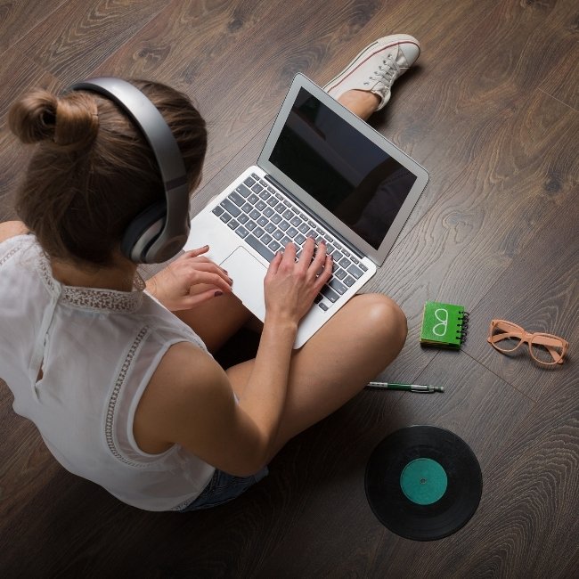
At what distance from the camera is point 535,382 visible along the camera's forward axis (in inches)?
57.0

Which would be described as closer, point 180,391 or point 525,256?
point 180,391

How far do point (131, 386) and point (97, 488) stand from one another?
2.33 feet

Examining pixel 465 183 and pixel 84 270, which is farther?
pixel 465 183

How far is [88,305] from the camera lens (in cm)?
83

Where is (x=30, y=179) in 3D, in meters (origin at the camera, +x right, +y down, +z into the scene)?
(-0.27, -0.11, 0.72)

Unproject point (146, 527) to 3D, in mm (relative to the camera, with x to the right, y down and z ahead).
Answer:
(-290, 483, 1418)

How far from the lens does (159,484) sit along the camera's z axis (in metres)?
1.07

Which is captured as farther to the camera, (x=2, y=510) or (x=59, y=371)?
(x=2, y=510)

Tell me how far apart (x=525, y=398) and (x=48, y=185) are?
1.09m

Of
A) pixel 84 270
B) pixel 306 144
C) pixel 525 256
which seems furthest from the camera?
pixel 525 256

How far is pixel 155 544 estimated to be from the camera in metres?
1.41

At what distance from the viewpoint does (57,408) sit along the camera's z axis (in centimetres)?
87

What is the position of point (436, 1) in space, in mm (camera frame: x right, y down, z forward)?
(360, -703, 1706)

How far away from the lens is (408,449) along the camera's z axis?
4.67 ft

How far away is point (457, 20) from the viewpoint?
169cm

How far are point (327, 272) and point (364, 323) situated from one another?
4.5 inches

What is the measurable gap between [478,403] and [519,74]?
0.78 m

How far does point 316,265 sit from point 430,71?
2.31 feet

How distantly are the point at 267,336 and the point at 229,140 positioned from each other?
26.2 inches

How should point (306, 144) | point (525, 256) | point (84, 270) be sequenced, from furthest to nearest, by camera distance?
1. point (525, 256)
2. point (306, 144)
3. point (84, 270)

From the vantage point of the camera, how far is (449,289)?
1.51m

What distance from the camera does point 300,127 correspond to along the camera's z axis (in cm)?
126
